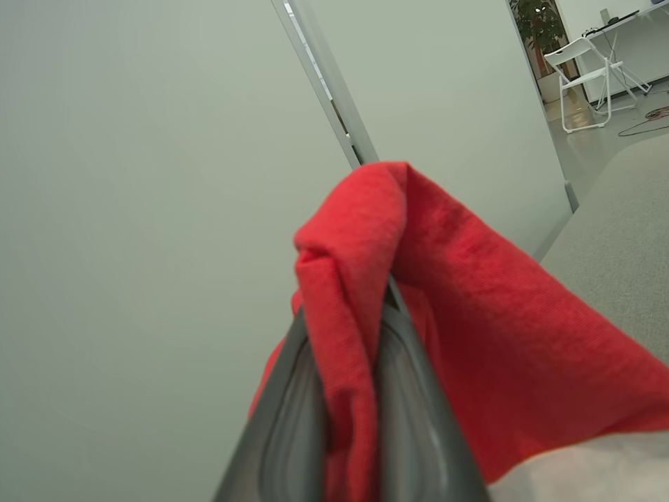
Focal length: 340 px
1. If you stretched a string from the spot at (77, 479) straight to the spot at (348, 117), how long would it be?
742 millimetres.
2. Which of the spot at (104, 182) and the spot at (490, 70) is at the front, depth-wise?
The spot at (104, 182).
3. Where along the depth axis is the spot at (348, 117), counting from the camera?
720 millimetres.
